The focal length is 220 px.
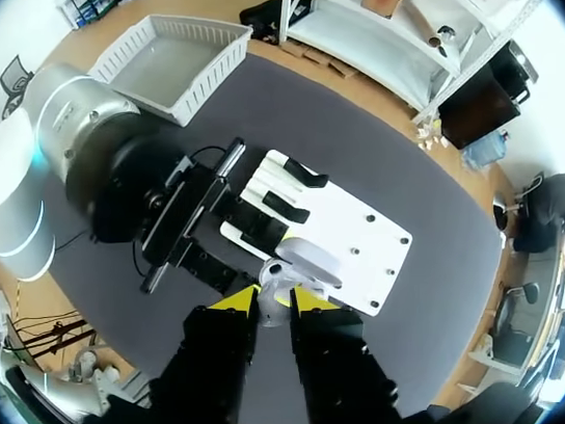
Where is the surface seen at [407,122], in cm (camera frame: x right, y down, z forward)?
(88.7, -63.4, 128.0)

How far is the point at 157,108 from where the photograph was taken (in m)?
0.278

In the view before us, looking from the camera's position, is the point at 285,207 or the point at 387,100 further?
the point at 387,100

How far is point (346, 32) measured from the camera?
1.193m

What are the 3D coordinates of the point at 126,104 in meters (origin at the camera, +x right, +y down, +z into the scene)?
(-0.130, -0.090, 0.133)

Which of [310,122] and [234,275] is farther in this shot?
[310,122]

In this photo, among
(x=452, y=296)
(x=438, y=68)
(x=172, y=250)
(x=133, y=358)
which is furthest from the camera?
(x=438, y=68)

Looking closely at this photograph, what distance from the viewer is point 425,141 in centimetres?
125.6

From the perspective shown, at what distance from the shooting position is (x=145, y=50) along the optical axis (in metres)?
0.369

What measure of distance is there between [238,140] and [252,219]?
0.059 meters

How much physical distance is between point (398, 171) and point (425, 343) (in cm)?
36.3

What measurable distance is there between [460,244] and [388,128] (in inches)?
11.93

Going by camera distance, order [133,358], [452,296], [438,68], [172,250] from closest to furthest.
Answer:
1. [172,250]
2. [133,358]
3. [452,296]
4. [438,68]

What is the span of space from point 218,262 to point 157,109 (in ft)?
0.989

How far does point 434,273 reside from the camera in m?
0.349

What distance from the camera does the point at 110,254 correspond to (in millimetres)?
296

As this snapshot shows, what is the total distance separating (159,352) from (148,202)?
34.1 cm

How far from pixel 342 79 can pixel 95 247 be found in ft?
5.225

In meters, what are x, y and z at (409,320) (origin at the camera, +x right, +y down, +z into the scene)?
(0.243, 0.207, 0.330)

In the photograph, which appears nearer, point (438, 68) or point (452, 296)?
point (452, 296)

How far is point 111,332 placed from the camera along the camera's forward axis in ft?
0.890

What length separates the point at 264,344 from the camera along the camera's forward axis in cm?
30.4

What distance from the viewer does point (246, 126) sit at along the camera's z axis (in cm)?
35.5
